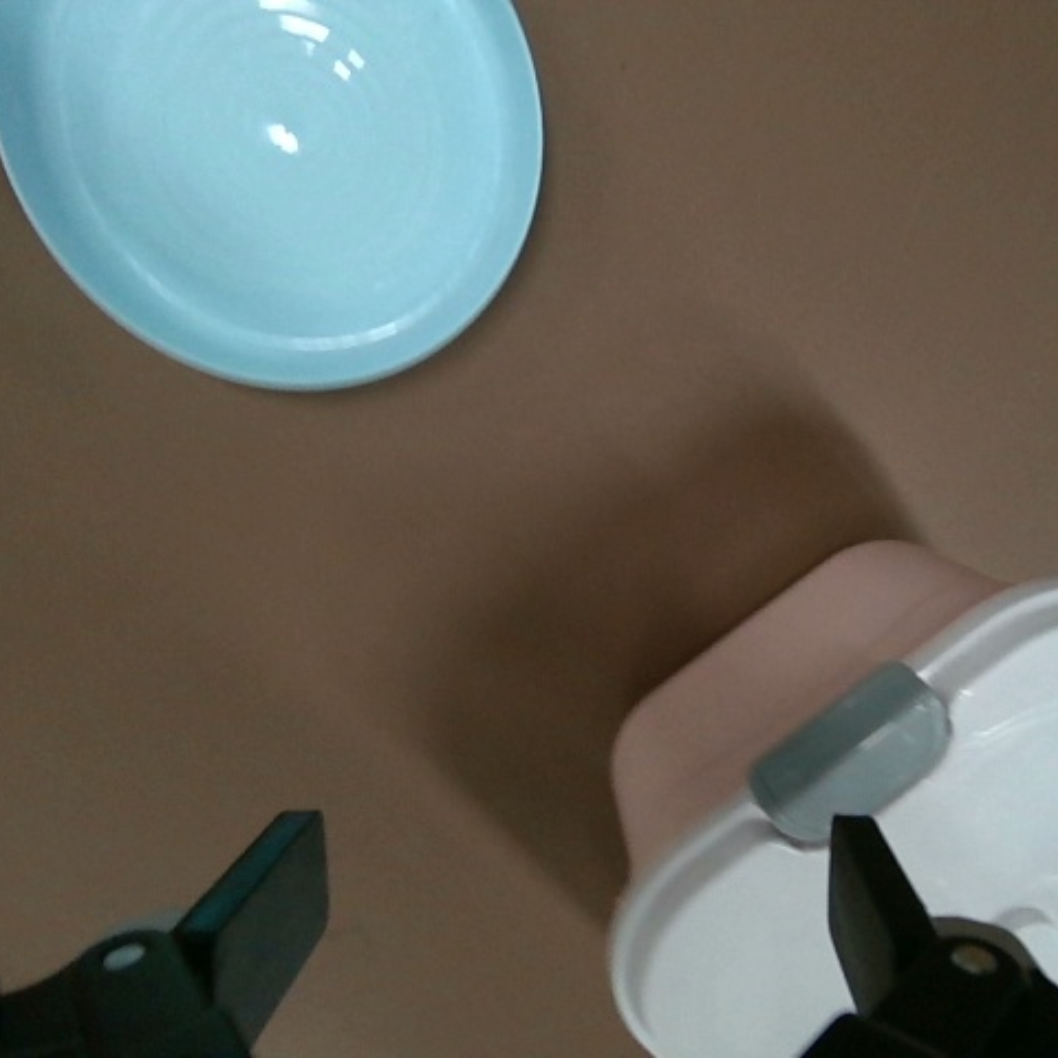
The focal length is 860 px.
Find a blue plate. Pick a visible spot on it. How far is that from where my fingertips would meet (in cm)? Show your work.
Where the fingertips would meet: at (577, 861), depth ≈ 16.4 cm
Blue plate: at (261, 177), depth ≈ 31.7 cm
Forward = object depth − fingertip depth = 31.7 − 16.4 = 15.3 cm
Right of the fingertips ≈ -12.8 cm
Down from the fingertips ≈ -19.7 cm
Distance = √(forward² + right² + down²) = √(15.3² + (-12.8)² + (-19.7)²) = 28.0 cm
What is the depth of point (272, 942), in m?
0.129
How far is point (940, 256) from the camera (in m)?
0.389
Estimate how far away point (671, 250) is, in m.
0.363
